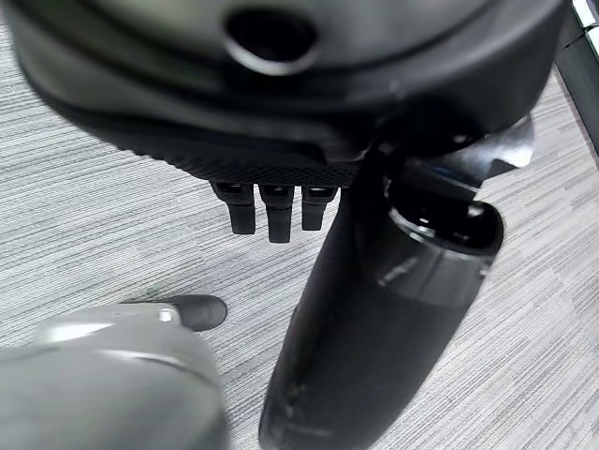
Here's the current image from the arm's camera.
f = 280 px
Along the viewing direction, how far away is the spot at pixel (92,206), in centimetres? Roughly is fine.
52 cm
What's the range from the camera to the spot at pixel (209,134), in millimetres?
59 mm
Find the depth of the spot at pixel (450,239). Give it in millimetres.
62 mm
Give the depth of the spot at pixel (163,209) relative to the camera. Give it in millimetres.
551 mm
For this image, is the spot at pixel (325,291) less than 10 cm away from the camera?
yep
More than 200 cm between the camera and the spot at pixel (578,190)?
nope
